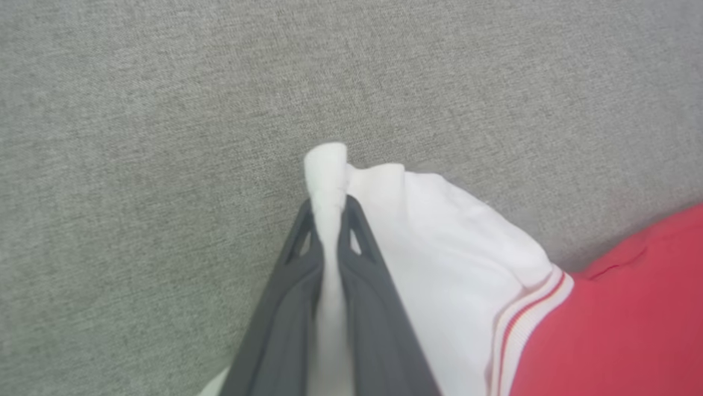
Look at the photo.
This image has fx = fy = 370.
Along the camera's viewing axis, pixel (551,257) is 182mm out.
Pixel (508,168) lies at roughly 184mm from the camera.
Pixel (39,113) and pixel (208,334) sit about 107mm from each other.
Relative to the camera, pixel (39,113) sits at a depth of 135mm.
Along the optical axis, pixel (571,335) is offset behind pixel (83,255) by 46mm.
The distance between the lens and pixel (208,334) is 138mm.
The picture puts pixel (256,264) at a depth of 146mm.
